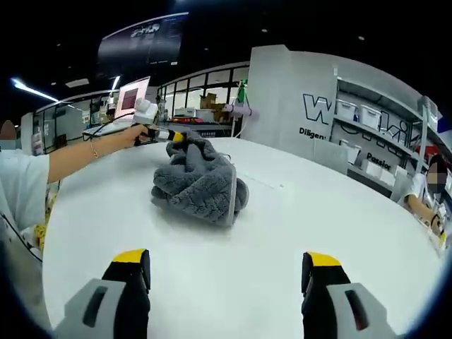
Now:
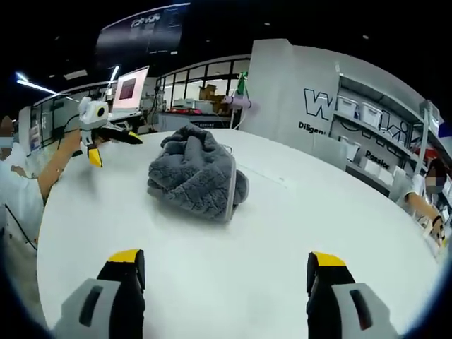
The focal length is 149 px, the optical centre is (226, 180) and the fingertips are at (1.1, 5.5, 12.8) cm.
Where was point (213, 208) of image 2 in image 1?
[215, 211]
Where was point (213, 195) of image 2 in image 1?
[216, 199]
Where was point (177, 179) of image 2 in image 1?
[181, 184]
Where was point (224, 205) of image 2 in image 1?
[226, 208]
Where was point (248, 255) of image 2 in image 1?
[248, 258]
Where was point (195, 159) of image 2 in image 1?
[197, 166]
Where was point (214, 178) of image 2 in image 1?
[216, 183]
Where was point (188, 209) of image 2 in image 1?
[192, 213]
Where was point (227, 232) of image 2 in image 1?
[228, 237]
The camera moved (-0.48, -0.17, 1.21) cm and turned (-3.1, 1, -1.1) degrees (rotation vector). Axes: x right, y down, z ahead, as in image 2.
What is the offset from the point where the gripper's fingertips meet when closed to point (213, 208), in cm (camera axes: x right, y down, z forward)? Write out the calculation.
Same point in image 1: (215, 211)
Lens distortion: small
Corrected for the turn = (215, 211) rotated by (3.1, -1, 1.1) degrees = (212, 202)
Disparity in y = 202 - 208 = -6 px, too small to triangulate
Depth by eye ~ 20.3 cm
Right of the camera ~ -1.9 cm
Down from the camera ~ 3.9 cm
From the fingertips = (right, down, depth) - fingertips = (-1.9, 3.9, 20.3) - (1.1, 5.5, 12.8) = (-3.0, -1.6, 7.5) cm
Is that point where the fingertips would close? no
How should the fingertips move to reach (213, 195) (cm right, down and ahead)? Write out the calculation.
Same point in image 1: (216, 199)
Lens distortion: small
Corrected for the turn = (216, 199) rotated by (3.1, -1, 1.1) degrees = (213, 191)
Disparity in y = 191 - 195 = -4 px, too small to triangulate
Depth by eye ~ 20.6 cm
Right of the camera = (x - centre x) * depth / focal length = (213 - 226) * 20.6 / 149 = -1.8 cm
Down from the camera = (y - centre y) * depth / focal length = (195 - 180) * 20.6 / 149 = 2.1 cm
From the fingertips = (right, down, depth) - fingertips = (-1.8, 2.1, 20.6) - (1.1, 5.5, 12.8) = (-2.9, -3.4, 7.8) cm
Is that point where the fingertips would close? no
